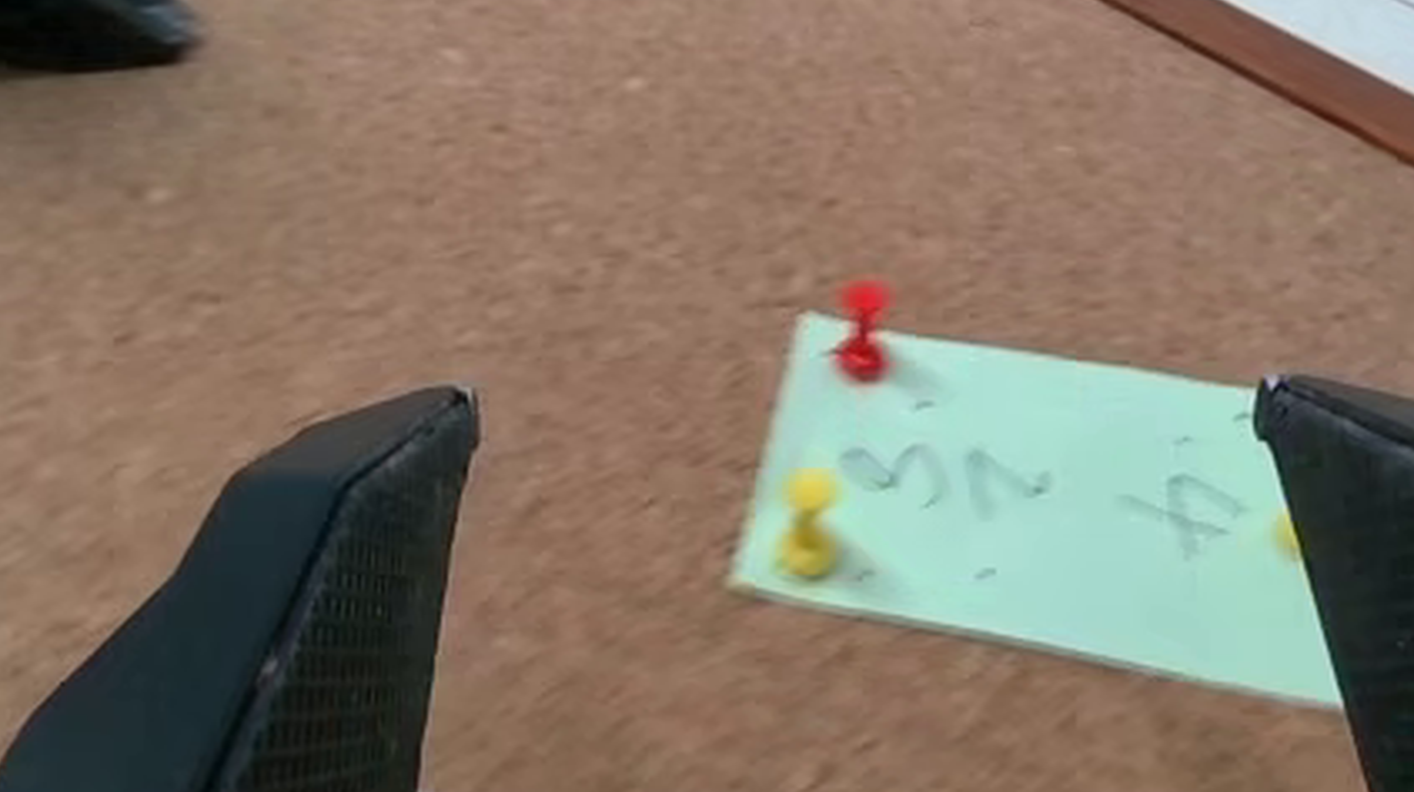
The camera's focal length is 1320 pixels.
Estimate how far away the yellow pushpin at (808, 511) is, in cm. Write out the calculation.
Actual size ≈ 1.4 cm
Opposite edges: (808, 469), (808, 579)
Apparent size = 579 - 469 = 110 px
Depth = focal length · actual size / apparent size = 1320 · 1.4 / 110 = 16.8 cm
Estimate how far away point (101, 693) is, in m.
0.062
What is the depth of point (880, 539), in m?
0.166
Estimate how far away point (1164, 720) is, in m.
0.149
